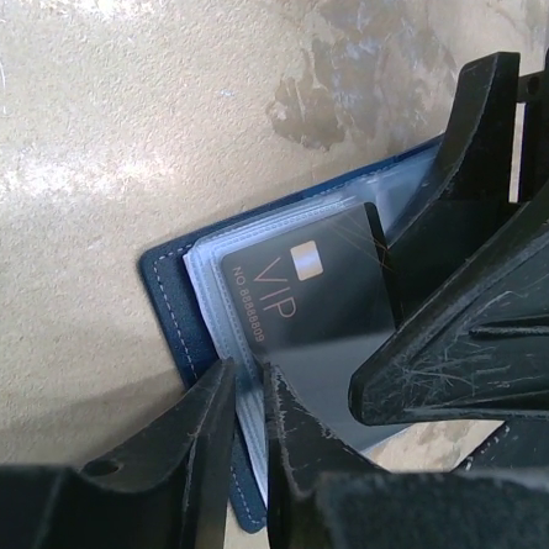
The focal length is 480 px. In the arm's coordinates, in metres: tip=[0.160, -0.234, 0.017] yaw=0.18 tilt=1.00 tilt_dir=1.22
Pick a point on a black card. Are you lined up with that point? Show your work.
Black card: at (302, 309)
Going straight down, the gripper lands at: (245, 372)
Offset right in the image ~ 0.018 m
Offset up in the image ~ 0.019 m
Image right, in the arm's axes = (cos(yaw), sin(yaw)) = (cos(0.18), sin(0.18)) = (0.984, 0.179)
Image up, in the arm's axes = (-sin(yaw), cos(yaw)) = (-0.179, 0.984)
Move = offset right * image right + offset up * image up = 0.018 * (0.984, 0.179) + 0.019 * (-0.179, 0.984) = (0.014, 0.022) m
New position = tip + move = (0.160, -0.234) + (0.014, 0.022) = (0.174, -0.212) m
Distance to move = sqrt(0.014**2 + 0.022**2) = 0.026 m
Lined up (within 0.02 m)? 0.026 >= 0.02, so no
